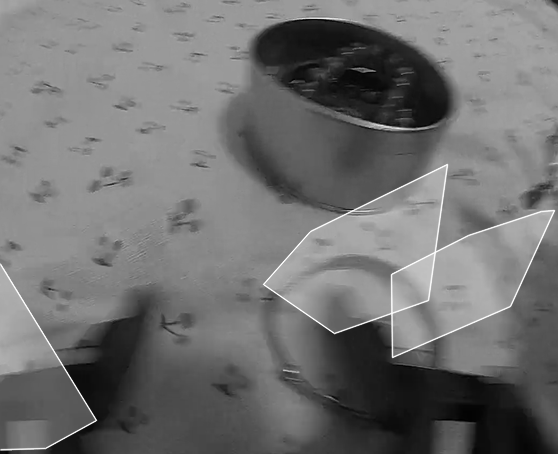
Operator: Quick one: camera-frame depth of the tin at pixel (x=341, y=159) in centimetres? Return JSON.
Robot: {"value_cm": 12.0}
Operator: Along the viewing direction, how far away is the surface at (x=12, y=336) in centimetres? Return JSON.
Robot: {"value_cm": 9.2}
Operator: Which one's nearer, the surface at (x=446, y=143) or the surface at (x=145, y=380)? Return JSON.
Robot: {"value": "surface at (x=145, y=380)"}
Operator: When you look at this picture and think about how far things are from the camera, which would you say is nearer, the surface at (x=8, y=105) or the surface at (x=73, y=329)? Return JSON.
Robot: {"value": "surface at (x=73, y=329)"}
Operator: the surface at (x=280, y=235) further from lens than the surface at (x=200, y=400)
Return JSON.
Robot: {"value": true}
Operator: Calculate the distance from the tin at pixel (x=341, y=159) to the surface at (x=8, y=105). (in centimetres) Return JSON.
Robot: {"value_cm": 19.7}
